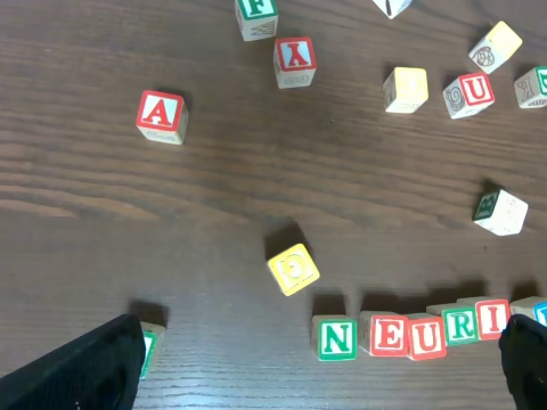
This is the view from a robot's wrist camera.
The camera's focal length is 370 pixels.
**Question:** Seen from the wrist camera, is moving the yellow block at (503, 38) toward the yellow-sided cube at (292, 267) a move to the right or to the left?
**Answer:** left

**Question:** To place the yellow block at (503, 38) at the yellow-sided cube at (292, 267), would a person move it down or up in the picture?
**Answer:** down

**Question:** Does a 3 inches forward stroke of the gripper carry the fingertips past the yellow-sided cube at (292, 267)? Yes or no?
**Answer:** No

